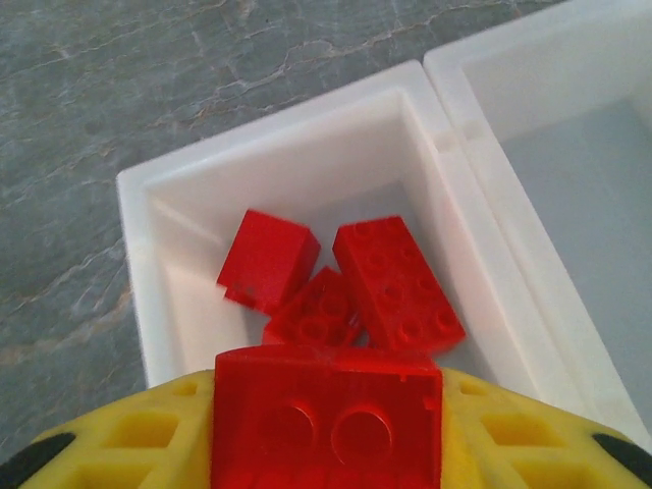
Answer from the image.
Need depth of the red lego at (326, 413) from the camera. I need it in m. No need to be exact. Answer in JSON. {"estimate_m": 0.07}
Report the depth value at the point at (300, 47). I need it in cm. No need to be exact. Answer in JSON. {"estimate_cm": 25}
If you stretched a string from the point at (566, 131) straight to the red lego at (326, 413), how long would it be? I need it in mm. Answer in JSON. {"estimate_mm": 197}
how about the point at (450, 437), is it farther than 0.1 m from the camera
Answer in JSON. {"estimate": false}
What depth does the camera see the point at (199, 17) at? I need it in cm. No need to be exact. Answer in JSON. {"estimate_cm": 27}
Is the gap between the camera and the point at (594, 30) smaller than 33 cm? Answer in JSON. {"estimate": true}
